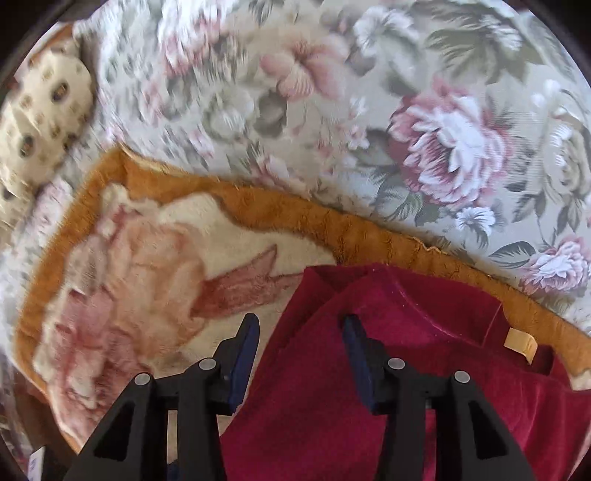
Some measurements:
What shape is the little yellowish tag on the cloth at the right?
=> It looks roughly rectangular.
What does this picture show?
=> Two black gripper fingers hover over a piece of maroon fabric lying on a flowery blanket with a brownish-orange border, with grey and pink floral fabric behind it.
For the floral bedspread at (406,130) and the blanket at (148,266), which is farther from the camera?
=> The blanket
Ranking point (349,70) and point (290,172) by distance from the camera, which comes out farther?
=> Point (290,172)
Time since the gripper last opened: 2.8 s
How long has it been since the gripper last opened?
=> It has been 2.8 seconds since the gripper last opened.
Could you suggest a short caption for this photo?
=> A robot gripper reaches toward a dark red garment laid out on floral bedding.
